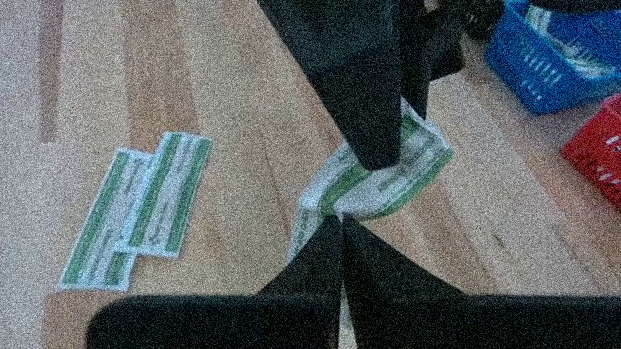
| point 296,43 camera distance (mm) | 99 |
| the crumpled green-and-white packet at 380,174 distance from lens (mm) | 114 |
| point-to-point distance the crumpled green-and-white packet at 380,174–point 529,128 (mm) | 267 |
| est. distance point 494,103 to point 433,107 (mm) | 72 |
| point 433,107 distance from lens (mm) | 292 |
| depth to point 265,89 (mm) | 264 |
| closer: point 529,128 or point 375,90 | point 375,90 |
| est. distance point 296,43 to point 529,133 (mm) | 291 |
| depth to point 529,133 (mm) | 298 |
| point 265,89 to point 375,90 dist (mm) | 185 |
